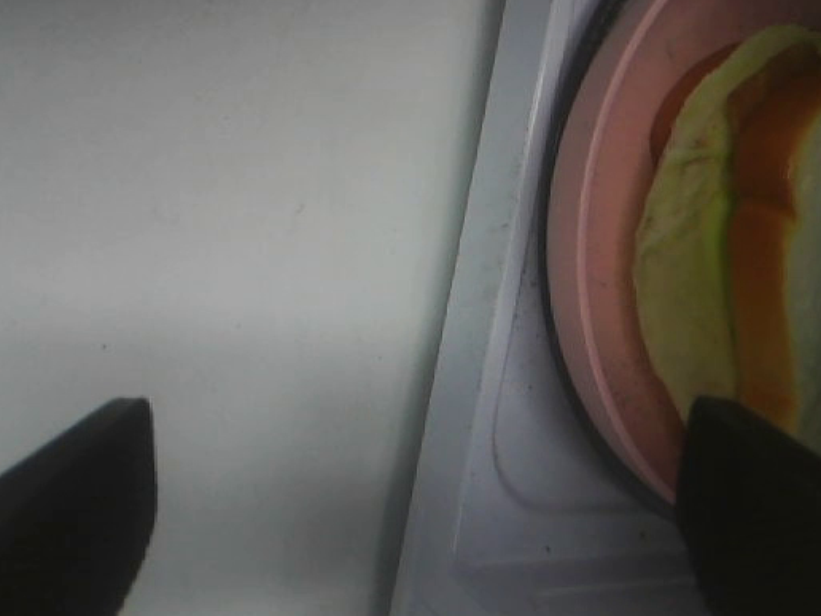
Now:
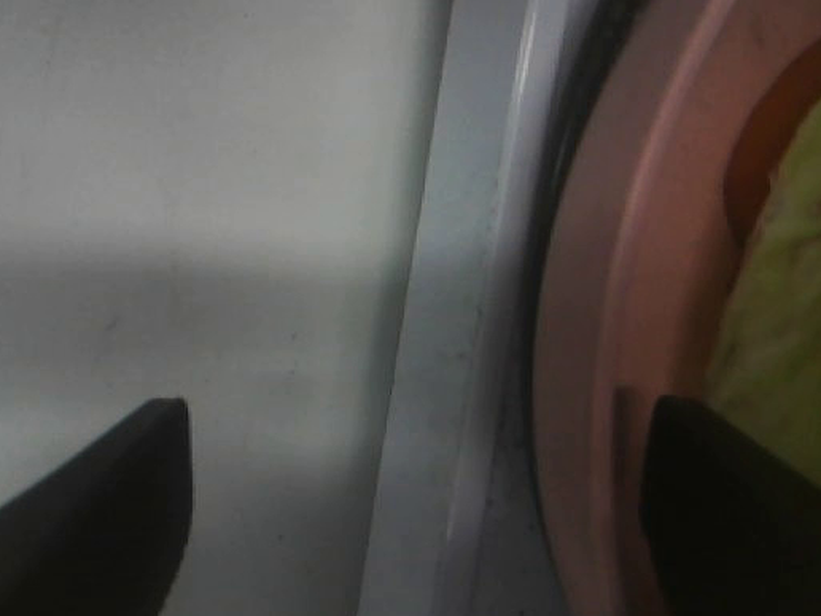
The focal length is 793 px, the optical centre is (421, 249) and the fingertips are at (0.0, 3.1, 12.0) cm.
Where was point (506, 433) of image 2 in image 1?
[526, 276]
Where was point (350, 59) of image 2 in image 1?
[438, 46]
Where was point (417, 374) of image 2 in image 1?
[475, 241]
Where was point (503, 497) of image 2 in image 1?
[523, 314]
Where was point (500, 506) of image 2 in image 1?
[521, 319]
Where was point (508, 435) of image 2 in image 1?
[527, 277]
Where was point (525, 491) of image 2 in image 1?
[536, 312]
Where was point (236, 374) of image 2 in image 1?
[361, 247]
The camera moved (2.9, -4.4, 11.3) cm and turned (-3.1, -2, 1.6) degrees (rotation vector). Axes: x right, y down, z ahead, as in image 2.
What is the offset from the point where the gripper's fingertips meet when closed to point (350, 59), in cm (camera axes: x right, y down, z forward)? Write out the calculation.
Same point in image 1: (438, 46)
Lens distortion: small
Without the rotation = (438, 46) rotated by (3.1, 2, -1.6) degrees = (460, -1)
Disparity in x = 460 - 350 = 110 px
Pixels from centre = 460 - 421 = 39 px
Depth = (focal length · move right - pixels from centre · move ahead) / disparity = (793 · 2.9 - 39 · 11.3) / 110 = (2299.7 - 440.7) / 110 = 1859 / 110 = 16.9 cm
Right of the camera = (x - centre x) · depth / focal length = (350 - 421) · 16.9 / 793 = -1.5 cm
Down from the camera = (y - centre y) · depth / focal length = (59 - 249) · 16.9 / 793 = -4.0 cm
From the fingertips = (right, down, depth) - fingertips = (-1.5, -4.0, 16.9) - (0.0, 3.1, 12.0) = (-1.5, -7.1, 4.9) cm
Between the fingers? no
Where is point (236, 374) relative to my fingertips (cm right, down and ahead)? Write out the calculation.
Same point in image 1: (361, 247)
Lens distortion: small
Without the rotation = (361, 247) rotated by (3.1, 2, -1.6) degrees = (388, 205)
Disparity in y = 205 - 374 = -169 px
Pixels from centre = 205 - 249 = -44 px
Depth = (focal length · move down - pixels from centre · move ahead) / disparity = (793 · (-4.4) - (-44) · 11.3) / (-169) = (-3489.2 - (-497.2)) / (-169) = -2992 / (-169) = 17.7 cm
Right of the camera = (x - centre x) · depth / focal length = (236 - 421) · 17.7 / 793 = -4.1 cm
Down from the camera = (y - centre y) · depth / focal length = (374 - 249) · 17.7 / 793 = 2.8 cm
From the fingertips = (right, down, depth) - fingertips = (-4.1, 2.8, 17.7) - (0.0, 3.1, 12.0) = (-4.1, -0.3, 5.7) cm
Between the fingers? no
